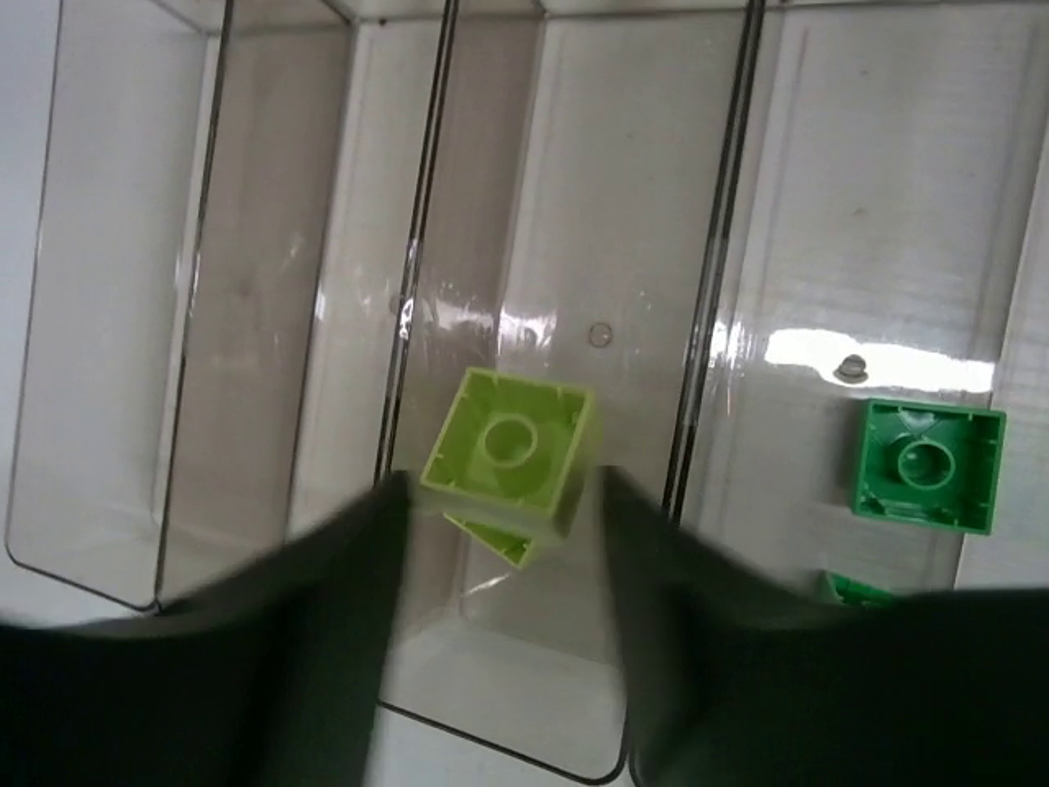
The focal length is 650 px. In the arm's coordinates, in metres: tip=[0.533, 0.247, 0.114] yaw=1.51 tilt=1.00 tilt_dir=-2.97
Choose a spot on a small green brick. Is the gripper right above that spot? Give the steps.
Small green brick: at (930, 458)
Spot straight below the gripper: (566, 474)
Offset right in the image: about 0.098 m
Offset up in the image: about 0.004 m
Image right, in the arm's axes = (cos(yaw), sin(yaw)) = (cos(1.51), sin(1.51)) = (0.061, 0.998)
Image up, in the arm's axes = (-sin(yaw), cos(yaw)) = (-0.998, 0.061)
Move = offset right * image right + offset up * image up = 0.098 * (0.061, 0.998) + 0.004 * (-0.998, 0.061) = (0.002, 0.098) m
New position = tip + move = (0.533, 0.247) + (0.002, 0.098) = (0.535, 0.345) m
Length of the move = sqrt(0.002^2 + 0.098^2) = 0.098 m
Lined up (within 0.02 m)? 0.098 >= 0.02, so no
